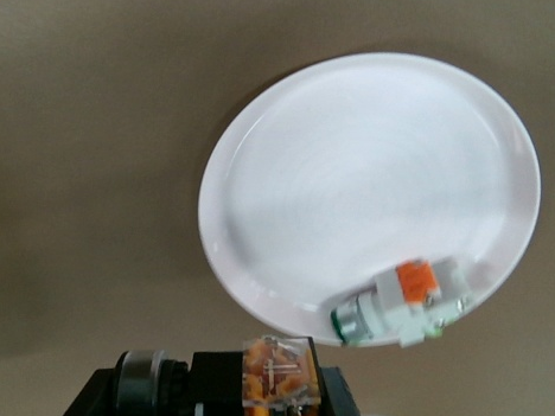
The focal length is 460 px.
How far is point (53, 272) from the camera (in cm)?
32.2
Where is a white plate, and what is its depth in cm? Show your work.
Position in the image: (372, 162)
Endpoints: (201, 240), (532, 145)
Span in pixels = √((532 - 201)² + (240 - 145)²) = 344 px
True span ≈ 18.2 cm
Depth = focal length × true span / span in pixels = 460 × 18.2 / 344 = 24.3 cm
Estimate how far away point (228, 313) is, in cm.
32.5
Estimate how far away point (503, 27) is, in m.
0.217
